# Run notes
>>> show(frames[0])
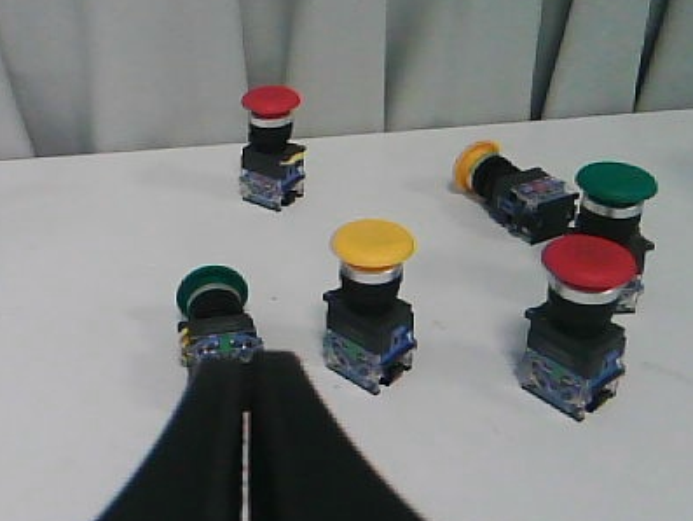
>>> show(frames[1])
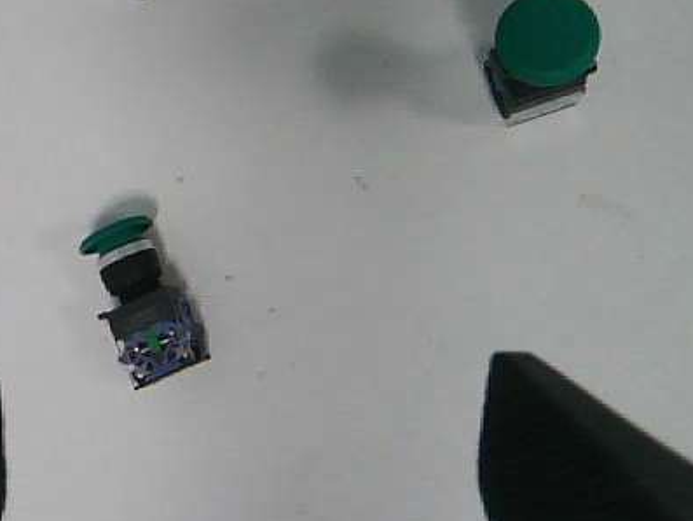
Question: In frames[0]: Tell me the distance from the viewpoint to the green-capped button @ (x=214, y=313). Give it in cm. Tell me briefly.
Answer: Somewhere near 42.2cm.

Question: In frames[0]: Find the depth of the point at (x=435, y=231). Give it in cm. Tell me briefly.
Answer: Approximately 54.9cm.

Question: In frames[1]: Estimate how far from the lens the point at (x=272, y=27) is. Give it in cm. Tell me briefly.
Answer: Roughly 43.1cm from the viewpoint.

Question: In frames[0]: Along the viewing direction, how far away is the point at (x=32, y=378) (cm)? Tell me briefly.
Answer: It's about 42.0cm away.

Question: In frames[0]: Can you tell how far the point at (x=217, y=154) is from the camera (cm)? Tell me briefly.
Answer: Approximately 64.3cm.

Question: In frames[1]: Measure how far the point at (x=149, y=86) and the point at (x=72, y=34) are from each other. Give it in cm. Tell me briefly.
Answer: Roughly 5.6cm.

